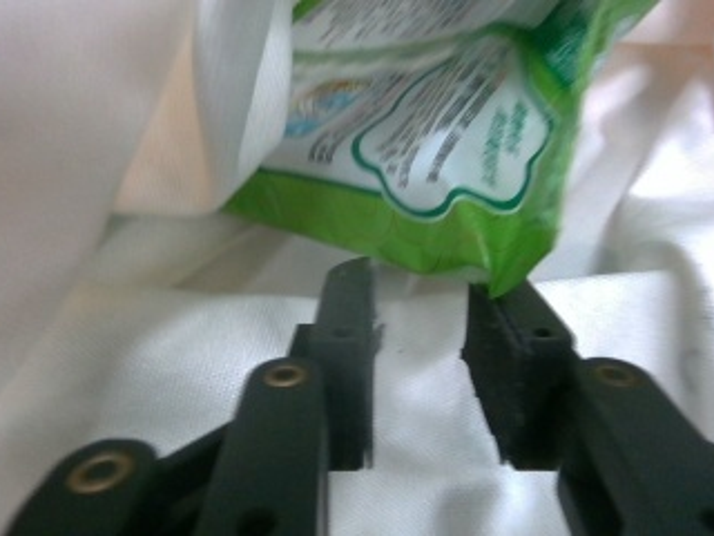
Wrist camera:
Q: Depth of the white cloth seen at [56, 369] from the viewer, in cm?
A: roughly 11.8 cm
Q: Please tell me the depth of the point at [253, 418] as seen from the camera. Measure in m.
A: roughly 0.061 m
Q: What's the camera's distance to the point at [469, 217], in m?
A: roughly 0.078 m
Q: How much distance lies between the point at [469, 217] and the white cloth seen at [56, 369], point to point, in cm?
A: roughly 10.3 cm
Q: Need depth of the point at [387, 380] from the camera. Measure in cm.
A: roughly 12.1 cm
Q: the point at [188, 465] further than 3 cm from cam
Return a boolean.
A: true
